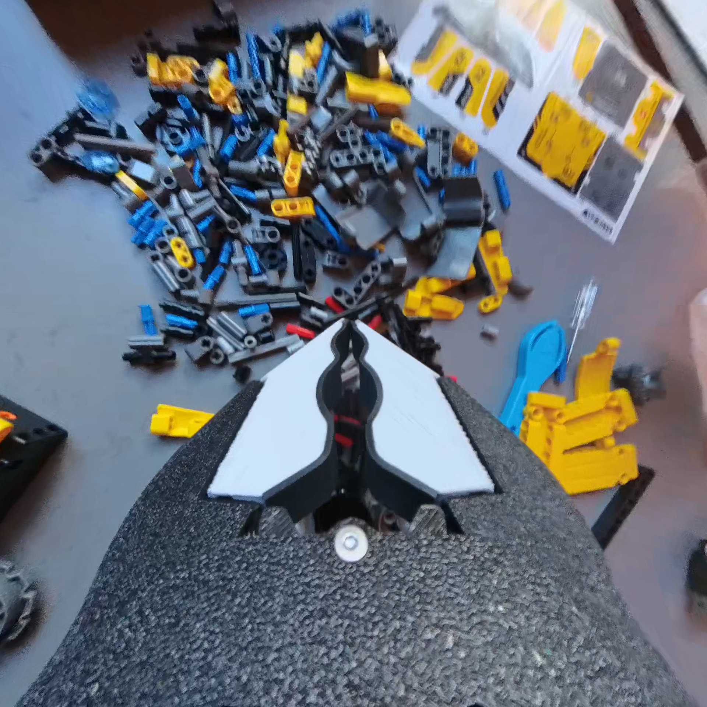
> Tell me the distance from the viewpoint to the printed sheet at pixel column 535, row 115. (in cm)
20 cm.
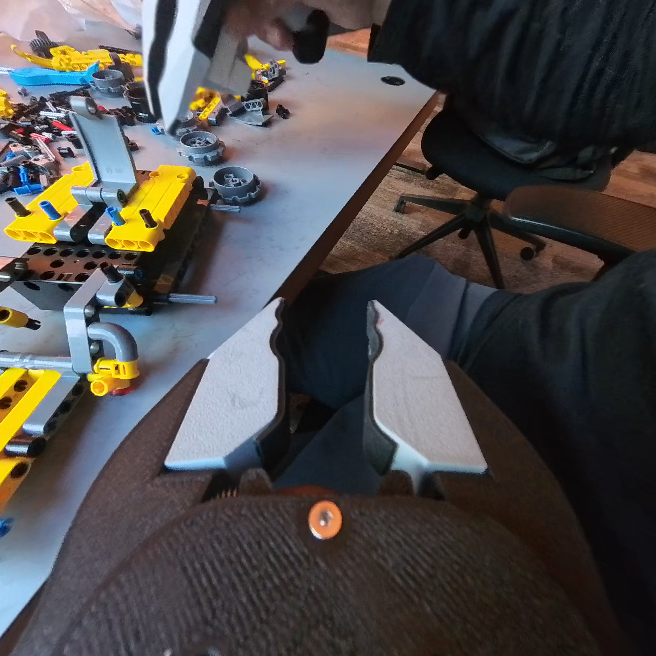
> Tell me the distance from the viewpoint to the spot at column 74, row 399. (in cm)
12 cm.
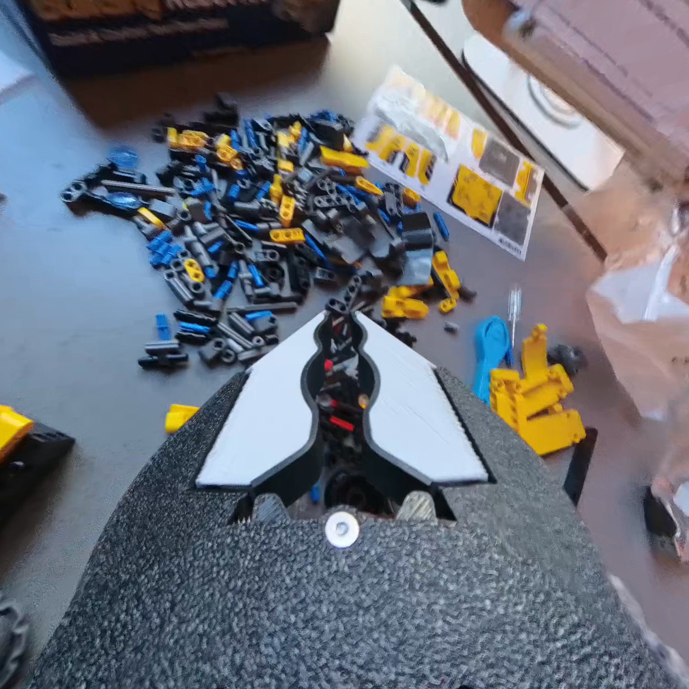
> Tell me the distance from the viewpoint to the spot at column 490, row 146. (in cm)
30 cm.
